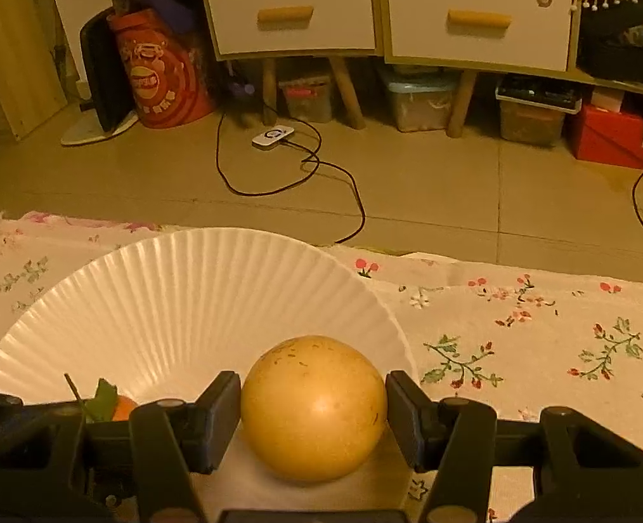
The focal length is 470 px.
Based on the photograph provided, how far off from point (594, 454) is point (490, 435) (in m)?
0.021

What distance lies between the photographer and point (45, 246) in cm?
33.6

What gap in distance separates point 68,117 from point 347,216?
1.239 meters

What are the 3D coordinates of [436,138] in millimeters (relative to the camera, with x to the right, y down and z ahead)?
(262, -280, 1029)

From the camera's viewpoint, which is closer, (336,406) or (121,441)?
(121,441)

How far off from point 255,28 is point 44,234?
2.548ft

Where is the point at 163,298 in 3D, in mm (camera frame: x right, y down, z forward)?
(-85, 20, 246)

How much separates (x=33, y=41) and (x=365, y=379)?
6.081 ft

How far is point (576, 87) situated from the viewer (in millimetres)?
850

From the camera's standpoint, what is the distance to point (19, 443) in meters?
0.070

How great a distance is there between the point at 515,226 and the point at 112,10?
1.160 meters

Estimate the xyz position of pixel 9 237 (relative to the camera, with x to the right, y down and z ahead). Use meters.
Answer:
(-0.271, -0.022, 0.346)

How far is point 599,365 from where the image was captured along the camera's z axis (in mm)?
208

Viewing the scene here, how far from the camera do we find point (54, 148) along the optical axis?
131.1 centimetres

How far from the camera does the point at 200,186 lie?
0.996 meters

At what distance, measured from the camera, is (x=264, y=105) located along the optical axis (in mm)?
1128

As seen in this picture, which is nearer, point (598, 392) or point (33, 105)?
point (598, 392)

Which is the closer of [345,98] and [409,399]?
[409,399]

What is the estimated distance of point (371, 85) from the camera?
1.072 m

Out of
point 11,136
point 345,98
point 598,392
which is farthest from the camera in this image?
point 11,136

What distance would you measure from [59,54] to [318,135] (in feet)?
4.063

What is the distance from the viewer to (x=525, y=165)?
924 millimetres

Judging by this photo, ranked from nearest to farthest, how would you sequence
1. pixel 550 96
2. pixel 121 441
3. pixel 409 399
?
pixel 121 441, pixel 409 399, pixel 550 96
